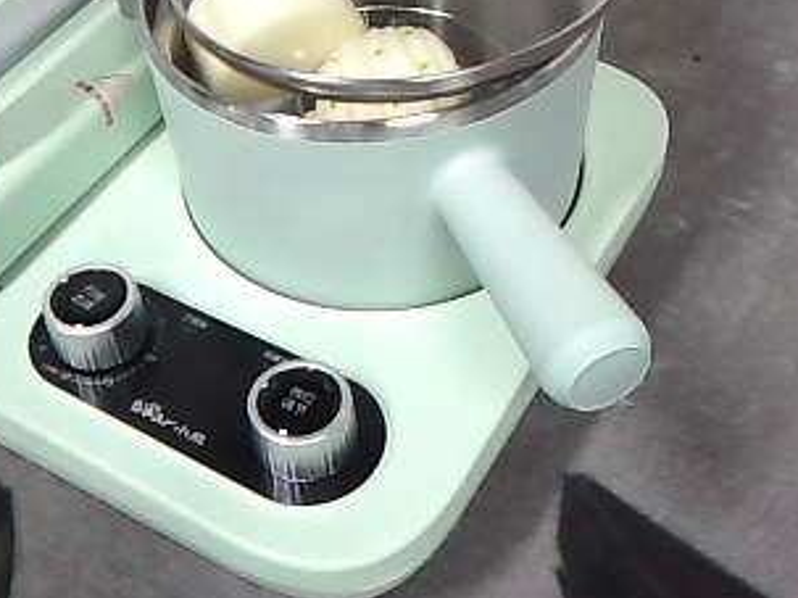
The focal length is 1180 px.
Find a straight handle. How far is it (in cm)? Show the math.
Position in the image: (546, 280)
Edge pixels: (440, 171), (626, 397)
Apparent span = sqrt((626 - 440)^2 + (397 - 171)^2) = 293 px
Actual span: about 8.8 cm
Depth = focal length * actual span / apparent span = 1180 * 8.8 / 293 = 35.4 cm
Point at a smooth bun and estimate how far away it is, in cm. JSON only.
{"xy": [272, 17], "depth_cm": 41.5}
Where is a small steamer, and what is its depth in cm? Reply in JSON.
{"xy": [377, 198], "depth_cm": 36.8}
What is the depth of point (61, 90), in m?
0.45
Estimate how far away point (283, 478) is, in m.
0.36
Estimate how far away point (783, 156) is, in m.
0.52
